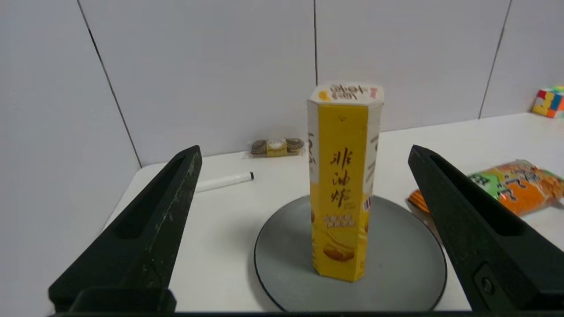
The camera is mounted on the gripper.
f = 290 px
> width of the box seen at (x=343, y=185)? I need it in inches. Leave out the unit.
2.2
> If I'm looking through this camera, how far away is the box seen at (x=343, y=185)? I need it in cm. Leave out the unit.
25.2
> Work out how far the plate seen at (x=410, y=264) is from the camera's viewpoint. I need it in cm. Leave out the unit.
32.9
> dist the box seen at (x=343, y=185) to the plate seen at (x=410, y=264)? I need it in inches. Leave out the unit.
6.3
